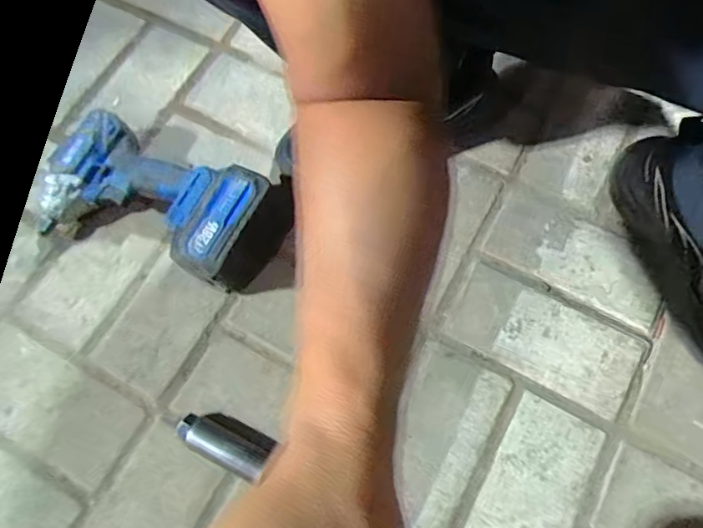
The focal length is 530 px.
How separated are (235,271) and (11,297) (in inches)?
9.76

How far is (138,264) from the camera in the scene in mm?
569

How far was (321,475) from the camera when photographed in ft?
0.605

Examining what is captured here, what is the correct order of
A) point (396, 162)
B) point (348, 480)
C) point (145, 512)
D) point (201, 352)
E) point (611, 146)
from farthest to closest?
point (611, 146) → point (201, 352) → point (145, 512) → point (396, 162) → point (348, 480)

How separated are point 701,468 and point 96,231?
0.648 metres

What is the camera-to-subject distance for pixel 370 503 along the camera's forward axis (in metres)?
0.177

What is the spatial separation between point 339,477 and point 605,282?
0.463 metres

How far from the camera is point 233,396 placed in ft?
1.719

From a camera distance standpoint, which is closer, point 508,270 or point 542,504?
point 542,504

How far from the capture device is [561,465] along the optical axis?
1.638 ft

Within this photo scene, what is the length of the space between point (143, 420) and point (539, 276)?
42.6cm

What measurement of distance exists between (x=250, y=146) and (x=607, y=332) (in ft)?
1.430

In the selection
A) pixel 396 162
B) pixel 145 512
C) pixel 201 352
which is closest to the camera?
pixel 396 162

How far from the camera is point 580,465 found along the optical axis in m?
0.500

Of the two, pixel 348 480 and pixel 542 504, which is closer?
pixel 348 480

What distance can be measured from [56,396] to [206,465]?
0.526ft

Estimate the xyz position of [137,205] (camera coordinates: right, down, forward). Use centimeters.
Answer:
(-23.0, -6.2, 57.2)

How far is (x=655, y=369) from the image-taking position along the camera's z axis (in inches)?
20.76

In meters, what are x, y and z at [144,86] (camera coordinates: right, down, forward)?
(-0.246, -0.210, 0.632)

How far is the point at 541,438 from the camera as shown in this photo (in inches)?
20.05

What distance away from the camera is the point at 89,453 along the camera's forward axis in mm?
503

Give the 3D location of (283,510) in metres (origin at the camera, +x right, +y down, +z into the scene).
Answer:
(-0.022, 0.080, 0.174)
